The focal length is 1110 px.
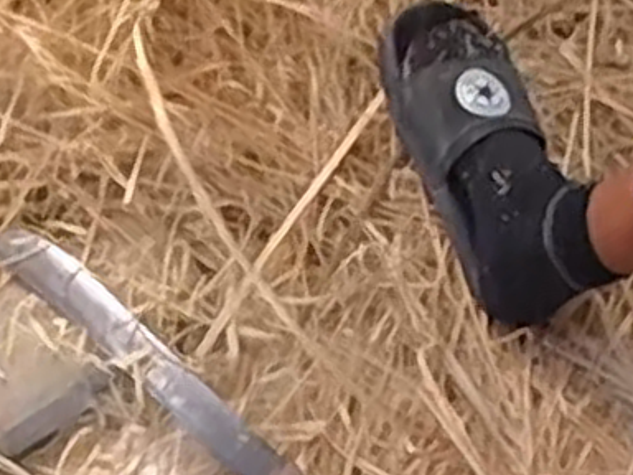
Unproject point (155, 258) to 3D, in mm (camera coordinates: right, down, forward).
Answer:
(-119, 16, 839)

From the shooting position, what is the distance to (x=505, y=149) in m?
0.811

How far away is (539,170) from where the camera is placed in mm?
809

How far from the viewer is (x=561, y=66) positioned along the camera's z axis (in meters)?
0.907

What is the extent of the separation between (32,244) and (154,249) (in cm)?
9.9

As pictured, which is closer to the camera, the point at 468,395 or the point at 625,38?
the point at 468,395

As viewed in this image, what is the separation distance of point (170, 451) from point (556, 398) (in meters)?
0.296

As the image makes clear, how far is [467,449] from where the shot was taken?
78.8 cm

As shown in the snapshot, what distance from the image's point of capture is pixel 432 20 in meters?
0.845

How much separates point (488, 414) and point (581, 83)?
28.7cm

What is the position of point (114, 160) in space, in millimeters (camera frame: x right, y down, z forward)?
(-150, -56, 852)

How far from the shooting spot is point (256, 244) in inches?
34.25

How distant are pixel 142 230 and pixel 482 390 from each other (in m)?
0.283

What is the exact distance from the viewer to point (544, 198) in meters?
0.796

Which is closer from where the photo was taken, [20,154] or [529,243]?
[529,243]

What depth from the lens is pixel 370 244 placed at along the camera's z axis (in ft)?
2.805

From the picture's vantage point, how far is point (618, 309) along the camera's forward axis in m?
0.867

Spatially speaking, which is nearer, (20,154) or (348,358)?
(348,358)

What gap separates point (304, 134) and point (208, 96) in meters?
0.077

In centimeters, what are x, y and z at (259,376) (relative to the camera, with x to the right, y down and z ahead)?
(-4.2, 10.6, 83.6)

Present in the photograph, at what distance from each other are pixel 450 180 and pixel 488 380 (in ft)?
0.503
